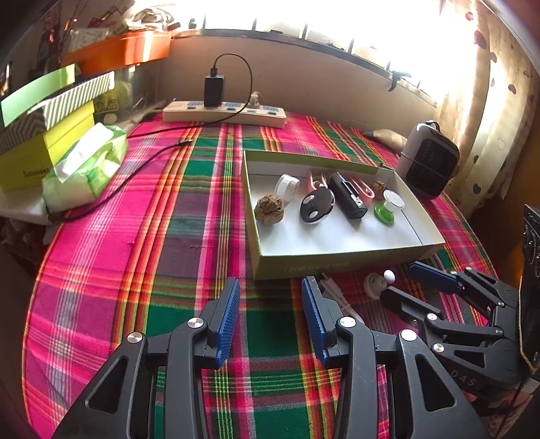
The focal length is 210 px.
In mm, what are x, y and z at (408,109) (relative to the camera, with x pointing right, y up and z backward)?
(471, 406, -500)

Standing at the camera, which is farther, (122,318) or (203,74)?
(203,74)

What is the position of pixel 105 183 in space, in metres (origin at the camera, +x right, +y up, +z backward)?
(-0.196, 0.055, -0.187)

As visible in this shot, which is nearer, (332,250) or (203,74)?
(332,250)

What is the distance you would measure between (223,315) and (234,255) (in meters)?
0.10

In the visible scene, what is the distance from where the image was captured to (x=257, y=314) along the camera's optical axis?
14.6cm

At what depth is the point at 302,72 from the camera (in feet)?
1.48

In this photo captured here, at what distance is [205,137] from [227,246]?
8.84 inches

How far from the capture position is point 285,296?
0.525 feet

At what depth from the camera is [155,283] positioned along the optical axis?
0.475 ft

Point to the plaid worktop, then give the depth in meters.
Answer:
(111,270), 0.141 meters

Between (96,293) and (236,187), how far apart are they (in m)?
0.18

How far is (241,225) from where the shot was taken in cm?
20.1

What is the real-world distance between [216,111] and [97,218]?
29.4 cm

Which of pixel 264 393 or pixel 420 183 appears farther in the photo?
pixel 420 183

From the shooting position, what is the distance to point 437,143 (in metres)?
0.25

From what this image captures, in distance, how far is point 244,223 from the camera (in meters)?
0.20

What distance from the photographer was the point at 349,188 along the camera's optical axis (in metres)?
0.24
